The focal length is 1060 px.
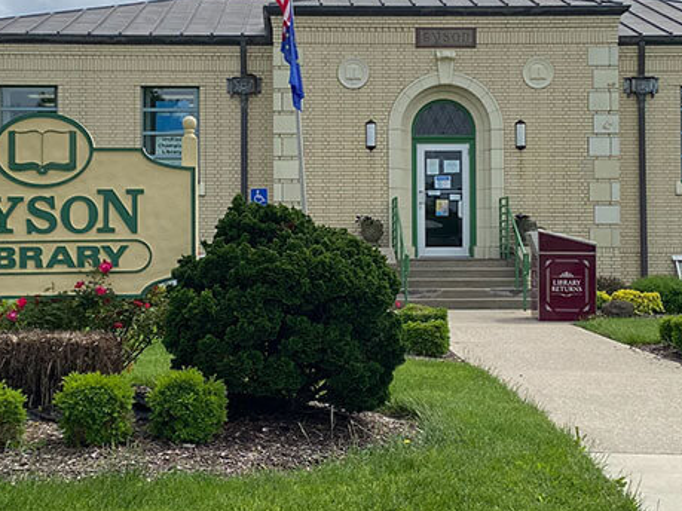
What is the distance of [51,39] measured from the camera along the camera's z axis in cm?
2112

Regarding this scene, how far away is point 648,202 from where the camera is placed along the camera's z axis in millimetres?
20890

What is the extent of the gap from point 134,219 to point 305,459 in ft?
8.30

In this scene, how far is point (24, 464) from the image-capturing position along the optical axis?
6096 millimetres

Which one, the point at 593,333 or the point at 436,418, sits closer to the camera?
the point at 436,418

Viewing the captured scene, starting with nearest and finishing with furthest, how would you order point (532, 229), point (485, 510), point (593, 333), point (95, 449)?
point (485, 510) < point (95, 449) < point (593, 333) < point (532, 229)

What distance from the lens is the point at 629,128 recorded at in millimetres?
20875

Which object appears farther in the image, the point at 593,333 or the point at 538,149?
the point at 538,149

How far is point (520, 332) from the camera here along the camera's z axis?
1442 cm

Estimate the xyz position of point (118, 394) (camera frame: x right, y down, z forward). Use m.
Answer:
(-1.30, 0.81, 6.43)

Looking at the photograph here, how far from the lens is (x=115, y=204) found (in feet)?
25.9

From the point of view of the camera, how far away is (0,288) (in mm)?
7848

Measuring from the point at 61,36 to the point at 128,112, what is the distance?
6.35ft

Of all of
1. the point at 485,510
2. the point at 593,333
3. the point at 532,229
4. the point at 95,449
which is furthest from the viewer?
the point at 532,229

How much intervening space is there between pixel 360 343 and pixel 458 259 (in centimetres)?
1369

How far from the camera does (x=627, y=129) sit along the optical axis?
20.9m

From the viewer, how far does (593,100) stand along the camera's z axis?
66.7 ft

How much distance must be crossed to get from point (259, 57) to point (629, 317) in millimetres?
9120

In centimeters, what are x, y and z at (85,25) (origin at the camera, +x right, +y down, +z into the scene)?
(-532, -481, 2248)

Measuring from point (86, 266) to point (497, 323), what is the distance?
897 cm

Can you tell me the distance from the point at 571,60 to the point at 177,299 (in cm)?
1510

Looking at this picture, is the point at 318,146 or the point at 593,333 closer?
the point at 593,333

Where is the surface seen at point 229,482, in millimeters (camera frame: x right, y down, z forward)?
(-574, 1180, 5682)
